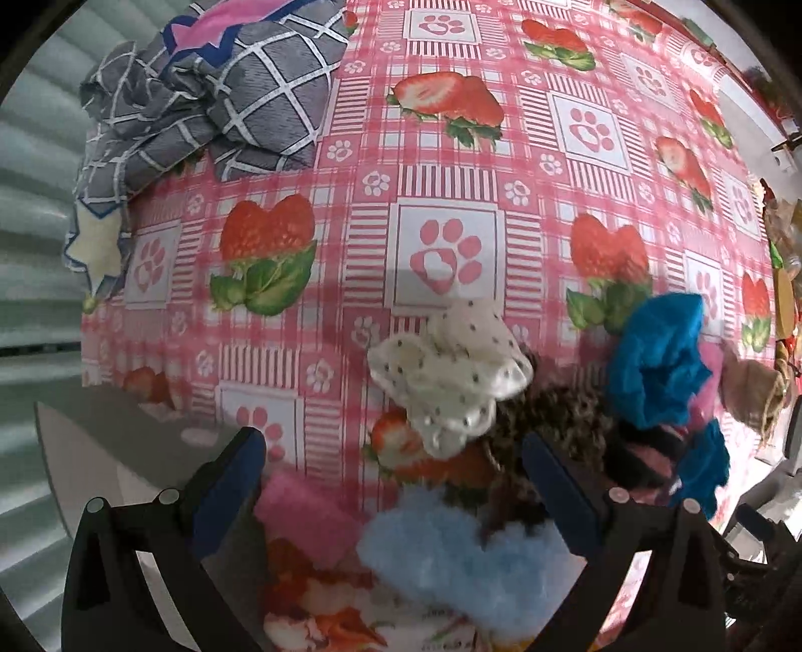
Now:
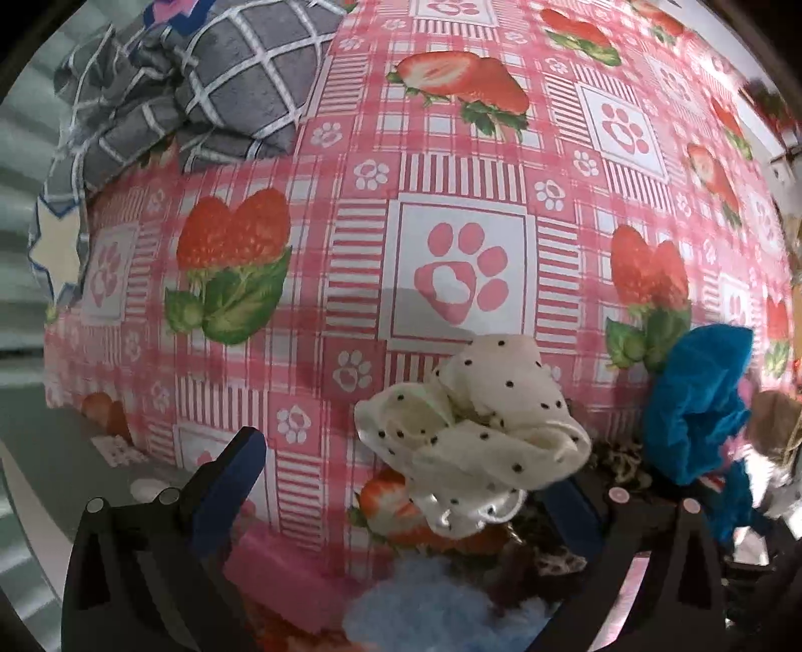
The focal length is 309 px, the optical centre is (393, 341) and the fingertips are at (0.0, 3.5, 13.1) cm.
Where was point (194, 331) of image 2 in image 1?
[237, 307]
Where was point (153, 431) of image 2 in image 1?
[195, 393]
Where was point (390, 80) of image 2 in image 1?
[388, 101]
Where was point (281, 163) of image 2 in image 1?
[304, 174]
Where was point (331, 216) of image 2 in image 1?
[346, 216]
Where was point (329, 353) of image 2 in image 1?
[347, 319]
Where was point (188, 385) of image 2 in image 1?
[230, 352]
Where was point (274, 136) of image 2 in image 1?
[299, 153]
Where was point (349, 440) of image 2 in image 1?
[363, 387]
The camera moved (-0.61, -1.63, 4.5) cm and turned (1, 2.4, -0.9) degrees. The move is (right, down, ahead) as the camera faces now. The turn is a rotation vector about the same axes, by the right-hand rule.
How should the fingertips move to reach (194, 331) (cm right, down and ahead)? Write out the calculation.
Match in image 1: (237, 307)
Lens distortion: too large to triangulate
Estimated depth ~ 14.7 cm
Right of the camera ~ -11.2 cm
Down from the camera ~ -0.6 cm
Offset = (right, down, depth) - fingertips = (-11.2, -0.6, 14.7) - (0.0, 3.5, 13.1) = (-11.2, -4.1, 1.6) cm
Between the fingers? no
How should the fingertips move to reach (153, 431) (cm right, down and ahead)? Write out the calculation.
Match in image 1: (195, 393)
Lens distortion: too large to triangulate
Estimated depth ~ 14.9 cm
Right of the camera ~ -15.6 cm
Down from the camera ~ 5.8 cm
Offset = (right, down, depth) - fingertips = (-15.6, 5.8, 14.9) - (0.0, 3.5, 13.1) = (-15.6, 2.3, 1.8) cm
Between the fingers? no
